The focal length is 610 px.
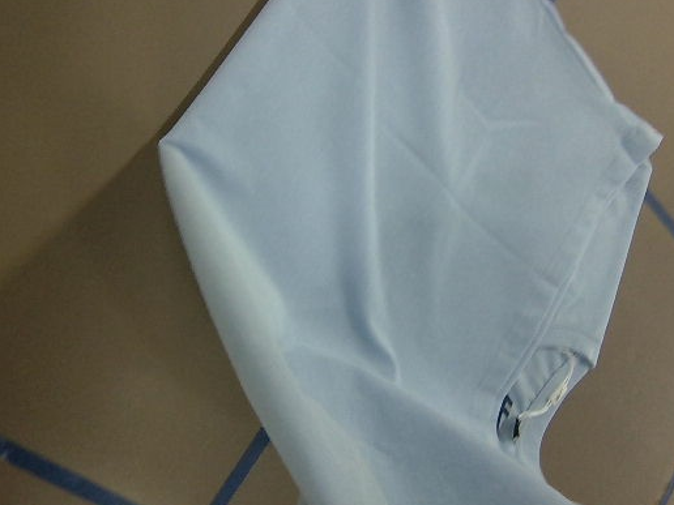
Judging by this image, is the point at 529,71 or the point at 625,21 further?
the point at 625,21

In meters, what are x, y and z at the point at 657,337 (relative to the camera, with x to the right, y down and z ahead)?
(0.278, 0.074, 0.540)

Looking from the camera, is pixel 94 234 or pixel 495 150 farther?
pixel 495 150

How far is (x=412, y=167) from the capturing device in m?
0.402

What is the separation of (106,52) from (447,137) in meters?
0.220

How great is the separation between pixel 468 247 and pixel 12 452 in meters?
0.308

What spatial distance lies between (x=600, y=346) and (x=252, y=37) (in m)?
0.364

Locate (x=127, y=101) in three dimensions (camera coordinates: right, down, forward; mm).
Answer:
(-113, -82, 321)

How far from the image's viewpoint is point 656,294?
53.2 cm

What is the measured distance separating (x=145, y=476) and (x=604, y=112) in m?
0.412

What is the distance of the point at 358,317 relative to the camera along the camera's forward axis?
38.8 centimetres

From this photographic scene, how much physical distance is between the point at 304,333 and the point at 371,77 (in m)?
0.164

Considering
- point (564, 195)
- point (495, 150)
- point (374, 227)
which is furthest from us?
point (564, 195)

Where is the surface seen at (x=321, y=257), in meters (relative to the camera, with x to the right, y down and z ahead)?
(-0.009, 0.003, 0.375)

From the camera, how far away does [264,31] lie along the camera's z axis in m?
0.345

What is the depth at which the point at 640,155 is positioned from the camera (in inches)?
19.35

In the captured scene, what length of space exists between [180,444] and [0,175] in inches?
7.13

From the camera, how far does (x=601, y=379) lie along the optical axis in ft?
1.692

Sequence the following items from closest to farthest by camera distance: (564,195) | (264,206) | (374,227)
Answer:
1. (264,206)
2. (374,227)
3. (564,195)

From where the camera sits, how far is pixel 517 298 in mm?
455

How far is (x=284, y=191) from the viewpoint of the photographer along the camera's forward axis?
35.8 centimetres

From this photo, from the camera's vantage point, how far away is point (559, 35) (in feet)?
1.457

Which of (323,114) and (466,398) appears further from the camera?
(466,398)
